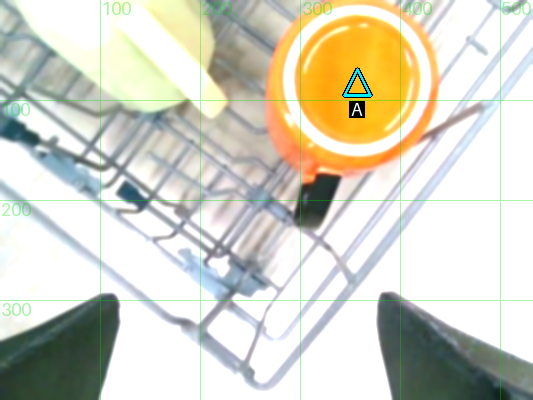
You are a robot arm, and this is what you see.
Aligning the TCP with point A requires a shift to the right.
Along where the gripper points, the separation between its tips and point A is 112 mm.
